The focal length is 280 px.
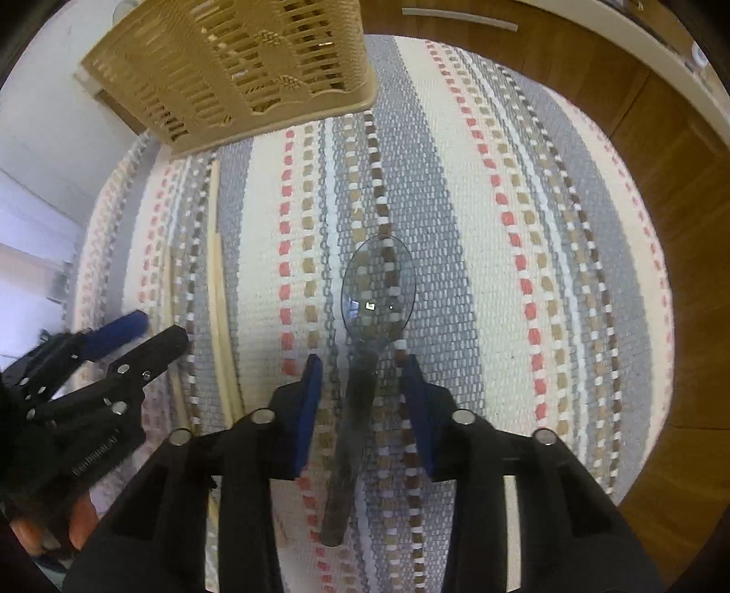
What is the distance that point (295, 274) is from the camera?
14.6 cm

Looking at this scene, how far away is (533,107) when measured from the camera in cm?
15.0

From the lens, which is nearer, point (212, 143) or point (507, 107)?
point (507, 107)

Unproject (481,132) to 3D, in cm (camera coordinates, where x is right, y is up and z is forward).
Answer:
(7.7, 10.8, 15.0)

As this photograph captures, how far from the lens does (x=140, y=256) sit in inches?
6.77

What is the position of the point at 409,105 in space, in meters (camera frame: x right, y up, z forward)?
(0.032, 0.135, 0.163)

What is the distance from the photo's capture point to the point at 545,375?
11.6cm

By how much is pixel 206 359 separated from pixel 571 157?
0.892ft

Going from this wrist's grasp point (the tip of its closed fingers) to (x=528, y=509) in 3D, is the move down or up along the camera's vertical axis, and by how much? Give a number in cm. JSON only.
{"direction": "down", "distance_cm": 2.2}

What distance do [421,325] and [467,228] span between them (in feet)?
0.185

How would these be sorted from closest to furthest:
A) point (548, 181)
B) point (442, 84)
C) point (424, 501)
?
point (424, 501) → point (548, 181) → point (442, 84)

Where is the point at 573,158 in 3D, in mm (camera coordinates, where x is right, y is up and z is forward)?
(145, 97, 137)

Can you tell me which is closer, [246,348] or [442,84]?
[246,348]

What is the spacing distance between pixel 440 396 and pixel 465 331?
48mm

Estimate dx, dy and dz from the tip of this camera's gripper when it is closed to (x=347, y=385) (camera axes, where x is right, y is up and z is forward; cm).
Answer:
(-0.9, -0.6, 0.1)

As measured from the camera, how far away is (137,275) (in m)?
0.169

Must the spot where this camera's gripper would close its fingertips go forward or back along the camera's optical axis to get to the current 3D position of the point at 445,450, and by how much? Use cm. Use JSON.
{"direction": "back", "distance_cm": 6.1}

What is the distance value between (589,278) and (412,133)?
5.49 inches

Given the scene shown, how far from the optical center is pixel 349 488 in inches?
4.66

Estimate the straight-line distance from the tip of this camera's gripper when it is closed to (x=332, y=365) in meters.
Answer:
0.017

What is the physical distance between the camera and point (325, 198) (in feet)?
0.503

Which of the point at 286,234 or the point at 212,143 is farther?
the point at 212,143

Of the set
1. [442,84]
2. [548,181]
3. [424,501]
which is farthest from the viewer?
[442,84]

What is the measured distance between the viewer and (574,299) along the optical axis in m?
0.121

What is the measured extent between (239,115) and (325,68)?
2.79 inches

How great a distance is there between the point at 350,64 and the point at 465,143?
88 mm

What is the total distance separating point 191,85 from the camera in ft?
0.386
